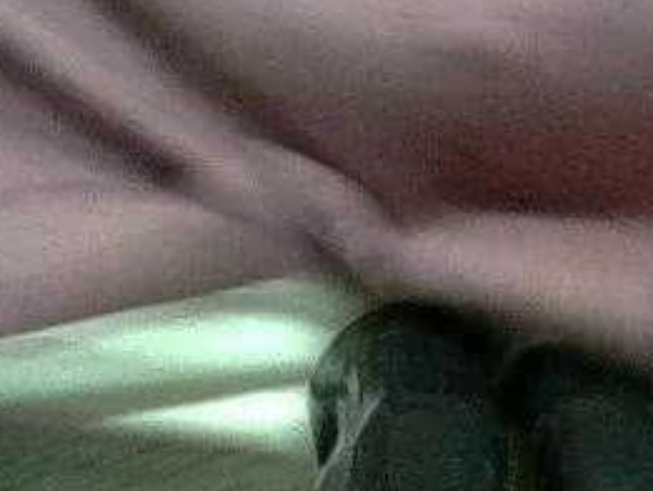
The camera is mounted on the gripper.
Which one is more in the foreground, the spot at (404, 469) or the spot at (286, 329)?
Closer: the spot at (404, 469)
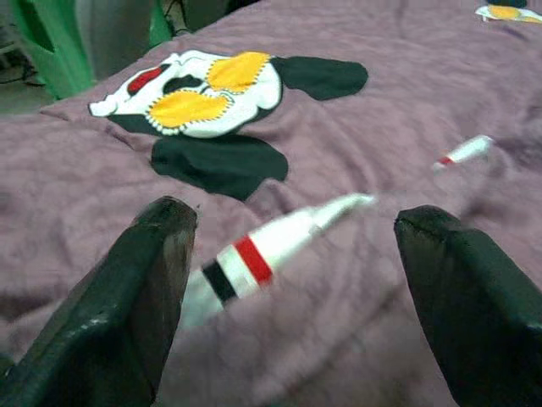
Which one is more in the foreground, the spot at (183, 64) or the spot at (86, 199)?
Closer: the spot at (86, 199)
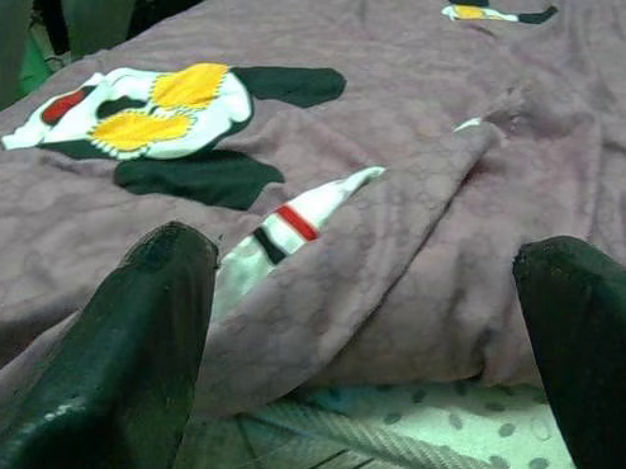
Which one is more in the foreground, the spot at (565, 339) or the spot at (574, 47)?
Closer: the spot at (565, 339)
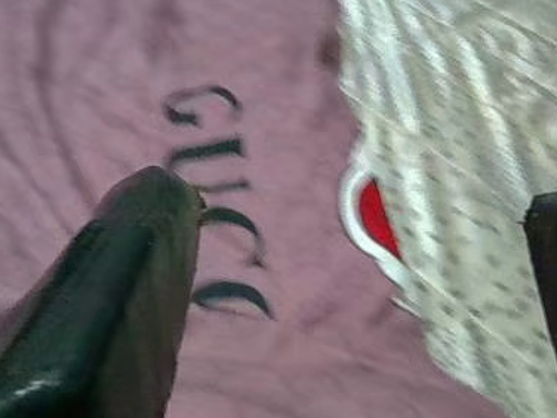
Which one is more in the foreground, the spot at (326, 393) or the spot at (422, 108)?
Closer: the spot at (326, 393)
